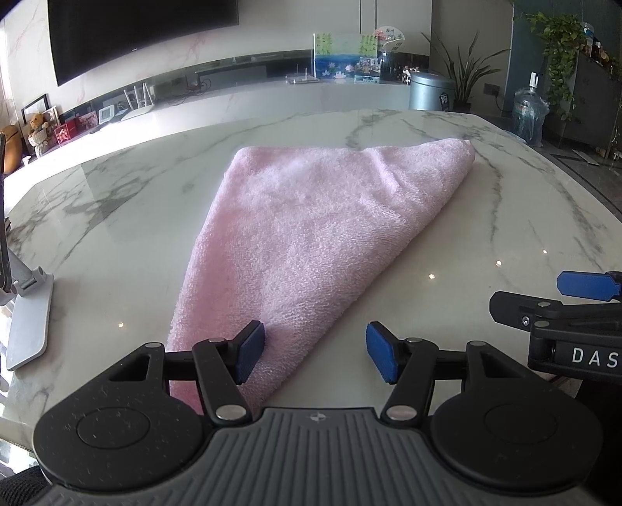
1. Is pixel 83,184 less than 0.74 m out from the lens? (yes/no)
Yes
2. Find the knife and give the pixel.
I'd need a view that shows the knife, and this one doesn't.
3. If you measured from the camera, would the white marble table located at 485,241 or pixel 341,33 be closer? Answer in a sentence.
The white marble table located at 485,241 is closest.
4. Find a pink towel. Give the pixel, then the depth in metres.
306,233, 0.201 m
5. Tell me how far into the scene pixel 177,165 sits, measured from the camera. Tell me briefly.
Somewhere near 0.363 m.
